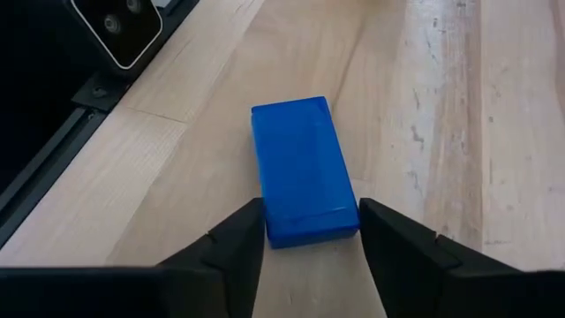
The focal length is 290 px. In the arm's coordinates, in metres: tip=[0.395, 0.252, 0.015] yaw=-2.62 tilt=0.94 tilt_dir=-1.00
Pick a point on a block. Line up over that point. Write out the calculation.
Block: at (305, 168)
Going straight down, the gripper lands at: (312, 209)
Offset right in the picture ~ -0.002 m
Offset up in the picture ~ 0.012 m
Picture right, in the arm's axes = (cos(yaw), sin(yaw)) = (cos(-2.62), sin(-2.62)) = (-0.867, -0.498)
Picture up, in the arm's axes = (-sin(yaw), cos(yaw)) = (0.498, -0.867)
Move = offset right * picture right + offset up * picture up = -0.002 * (-0.867, -0.498) + 0.012 * (0.498, -0.867) = (0.008, -0.009) m
Goal = tip + move = (0.395, 0.252) + (0.008, -0.009) = (0.403, 0.243) m
Distance to move = sqrt(0.008**2 + (-0.009)**2) = 0.012 m
Lined up before the move (within 0.02 m)? 0.012 < 0.02, so yes
